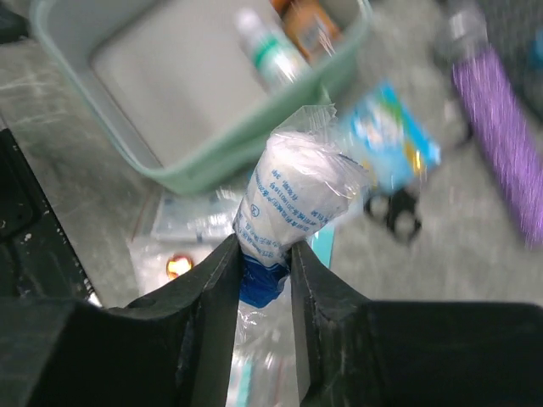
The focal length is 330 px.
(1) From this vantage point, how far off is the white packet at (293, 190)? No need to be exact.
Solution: 5 inches.
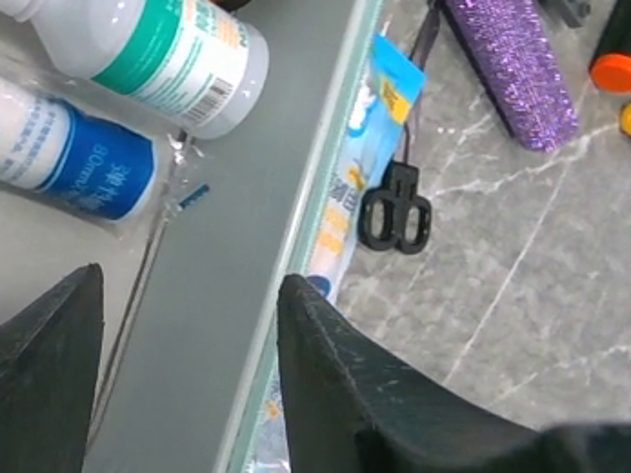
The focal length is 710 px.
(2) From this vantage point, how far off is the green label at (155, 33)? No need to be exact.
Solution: 8 inches.
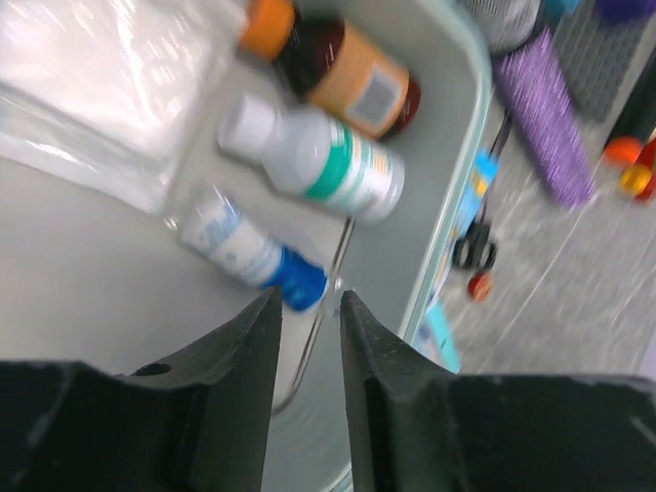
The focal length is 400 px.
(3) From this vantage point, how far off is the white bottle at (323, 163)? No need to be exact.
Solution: 8 inches.
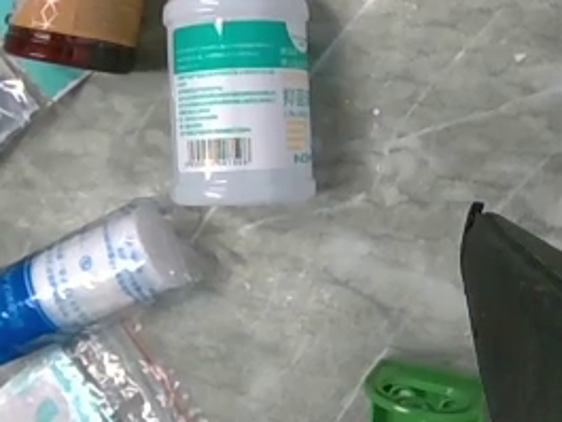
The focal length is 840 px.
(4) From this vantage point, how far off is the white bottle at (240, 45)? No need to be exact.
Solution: 10 inches.
